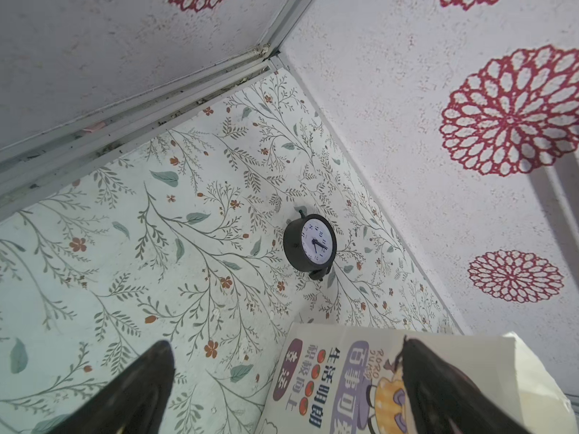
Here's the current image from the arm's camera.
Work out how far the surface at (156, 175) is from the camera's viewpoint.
305 millimeters
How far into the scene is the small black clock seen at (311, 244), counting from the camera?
396 millimeters
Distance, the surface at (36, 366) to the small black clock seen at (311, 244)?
323 millimeters
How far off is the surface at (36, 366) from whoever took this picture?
210 millimeters
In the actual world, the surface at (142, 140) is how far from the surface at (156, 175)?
48 millimeters
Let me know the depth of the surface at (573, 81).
354 millimeters
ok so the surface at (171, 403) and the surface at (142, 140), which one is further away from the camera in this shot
the surface at (142, 140)
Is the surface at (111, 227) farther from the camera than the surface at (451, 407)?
yes
